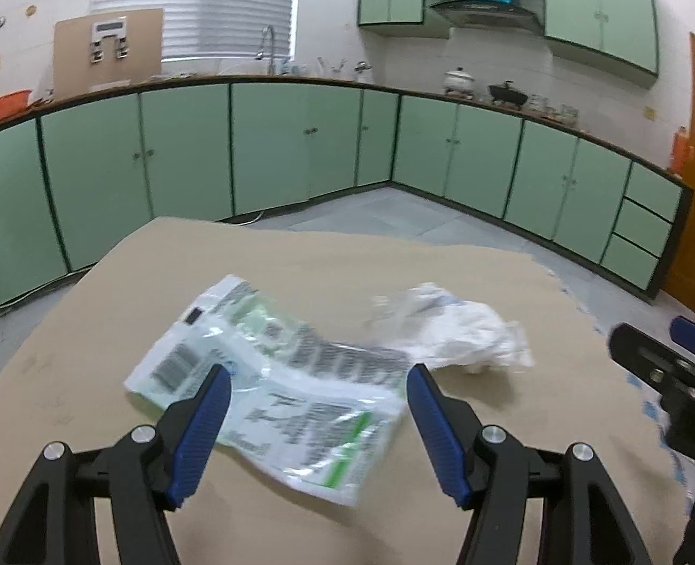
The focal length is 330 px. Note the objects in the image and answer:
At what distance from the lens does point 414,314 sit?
0.254 metres

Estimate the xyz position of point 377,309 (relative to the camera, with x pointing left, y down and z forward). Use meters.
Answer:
(-0.026, 0.024, 0.288)

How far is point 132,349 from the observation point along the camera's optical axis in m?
0.215

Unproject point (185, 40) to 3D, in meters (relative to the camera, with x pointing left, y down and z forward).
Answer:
(0.908, -1.438, 1.369)

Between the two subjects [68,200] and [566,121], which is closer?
[68,200]

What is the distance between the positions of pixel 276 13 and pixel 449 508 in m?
2.569

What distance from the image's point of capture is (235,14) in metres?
1.484

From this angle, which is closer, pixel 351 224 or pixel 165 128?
pixel 165 128

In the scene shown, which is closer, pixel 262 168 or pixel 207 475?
pixel 207 475

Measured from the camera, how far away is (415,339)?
239 mm

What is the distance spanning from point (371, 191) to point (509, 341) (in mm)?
2279

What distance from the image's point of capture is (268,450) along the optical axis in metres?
0.153

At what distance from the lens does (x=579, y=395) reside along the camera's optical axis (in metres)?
0.206

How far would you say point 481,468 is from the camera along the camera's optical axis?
6.3 cm

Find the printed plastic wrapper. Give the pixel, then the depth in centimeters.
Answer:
(275, 394), 19.2 centimeters

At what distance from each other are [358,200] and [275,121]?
85.4cm

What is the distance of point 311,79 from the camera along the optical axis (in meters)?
1.556

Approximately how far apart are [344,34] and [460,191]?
5.301 ft
